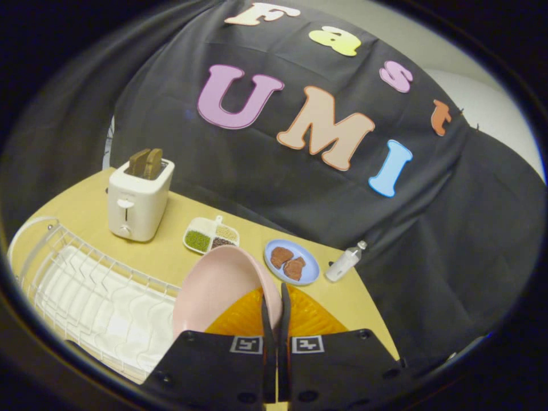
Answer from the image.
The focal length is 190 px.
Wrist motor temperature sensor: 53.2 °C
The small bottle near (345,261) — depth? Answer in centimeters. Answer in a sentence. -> It's roughly 53.3 cm from the lens.
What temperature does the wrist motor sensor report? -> The wrist motor sensor reports 53.2 °C.
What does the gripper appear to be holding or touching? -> The gripper appears to be holding a pink dish by its edge.
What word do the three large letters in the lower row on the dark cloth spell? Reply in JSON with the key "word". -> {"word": "UMI"}
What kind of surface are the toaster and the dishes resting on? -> They are on a light yellowish tabletop in front of a dark cloth backdrop.
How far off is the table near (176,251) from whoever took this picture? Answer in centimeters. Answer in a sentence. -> I'd say 42.3 cm.
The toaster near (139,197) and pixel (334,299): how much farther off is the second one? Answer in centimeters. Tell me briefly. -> About 17.5 cm further away.
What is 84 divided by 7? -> It is 12.
